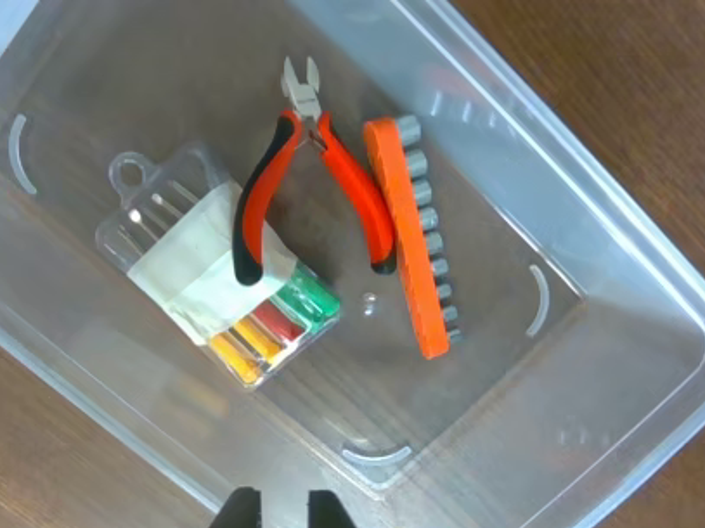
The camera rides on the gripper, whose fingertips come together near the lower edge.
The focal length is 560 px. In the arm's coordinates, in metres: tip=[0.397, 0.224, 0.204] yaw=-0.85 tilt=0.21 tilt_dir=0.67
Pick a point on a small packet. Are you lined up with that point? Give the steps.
Small packet: pixel (252, 322)
Going straight down, the gripper lands at: (277, 302)
Offset right in the image ≈ -0.012 m
Offset up in the image ≈ -0.012 m
Image right, in the arm's axes = (cos(yaw), sin(yaw)) = (cos(-0.85), sin(-0.85)) = (0.660, -0.751)
Image up, in the arm's axes = (-sin(yaw), cos(yaw)) = (0.751, 0.660)
Move = offset right * image right + offset up * image up = -0.012 * (0.660, -0.751) + (-0.012) * (0.751, 0.660) = (-0.017, 0.001) m
Target = tip + move = (0.397, 0.224) + (-0.017, 0.001) = (0.380, 0.225) m
Length of the move = sqrt((-0.017)^2 + 0.001^2) = 0.017 m
Lined up (within 0.02 m)? 0.017 < 0.02, so yes
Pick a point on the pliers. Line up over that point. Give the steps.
Pliers: pixel (305, 122)
Going straight down, the gripper lands at: (277, 302)
Offset right in the image ≈ 0.014 m
Offset up in the image ≈ 0.084 m
Image right, in the arm's axes = (cos(yaw), sin(yaw)) = (cos(-0.85), sin(-0.85)) = (0.660, -0.751)
Image up, in the arm's axes = (-sin(yaw), cos(yaw)) = (0.751, 0.660)
Move = offset right * image right + offset up * image up = 0.014 * (0.660, -0.751) + 0.084 * (0.751, 0.660) = (0.072, 0.045) m
Target = tip + move = (0.397, 0.224) + (0.072, 0.045) = (0.469, 0.269) m
Length of the move = sqrt(0.072^2 + 0.045^2) = 0.085 m
Lined up before the move (within 0.02 m)? 0.085 >= 0.02, so no
